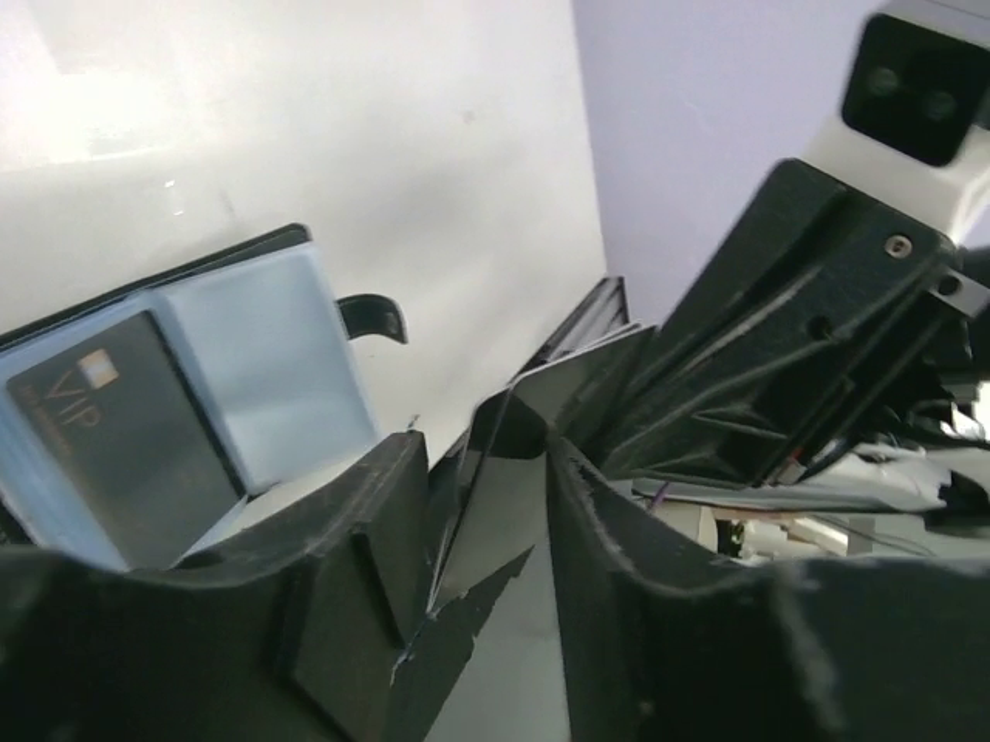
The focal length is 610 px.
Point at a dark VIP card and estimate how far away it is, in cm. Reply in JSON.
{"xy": [109, 405], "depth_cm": 20.2}
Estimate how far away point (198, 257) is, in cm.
24.4
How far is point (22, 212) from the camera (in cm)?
18.9
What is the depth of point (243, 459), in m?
0.253
